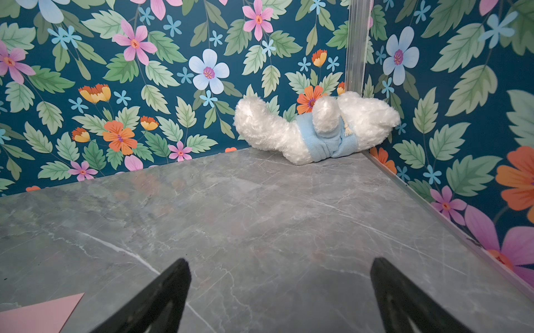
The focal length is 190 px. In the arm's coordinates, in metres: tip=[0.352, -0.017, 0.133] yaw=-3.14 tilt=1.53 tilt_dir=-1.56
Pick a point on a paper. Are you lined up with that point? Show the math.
Paper: pixel (54, 309)
Going straight down, the gripper lands: below the picture
Gap right in the picture ≈ -0.279 m
Gap up in the picture ≈ 0.051 m
Picture right, in the arm's axes = (cos(yaw), sin(yaw)) = (cos(-3.14), sin(-3.14)) = (-1.000, -0.002)
Picture up, in the arm's axes = (-sin(yaw), cos(yaw)) = (0.002, -1.000)
Move = gap right · picture right + gap up · picture up = -0.279 · (-1.000, -0.002) + 0.051 · (0.002, -1.000) = (0.279, -0.050) m
Target = tip + move = (0.352, -0.017) + (0.279, -0.050) = (0.631, -0.067) m
Distance to move = √(0.279² + (-0.050)²) = 0.283 m
Lined up (within 0.02 m)? 0.283 ≥ 0.02, so no
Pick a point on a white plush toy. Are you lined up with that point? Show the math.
White plush toy: pixel (349, 123)
Going straight down, the gripper lands: below the picture
Gap right in the picture ≈ 0.125 m
Gap up in the picture ≈ 0.271 m
Picture right, in the arm's axes = (cos(yaw), sin(yaw)) = (cos(-3.14), sin(-3.14)) = (-1.000, -0.002)
Picture up, in the arm's axes = (-sin(yaw), cos(yaw)) = (0.002, -1.000)
Move = gap right · picture right + gap up · picture up = 0.125 · (-1.000, -0.002) + 0.271 · (0.002, -1.000) = (-0.124, -0.271) m
Target = tip + move = (0.352, -0.017) + (-0.124, -0.271) = (0.228, -0.288) m
Distance to move = √((-0.124)² + (-0.271)²) = 0.298 m
Lined up (within 0.02 m)? 0.298 ≥ 0.02, so no
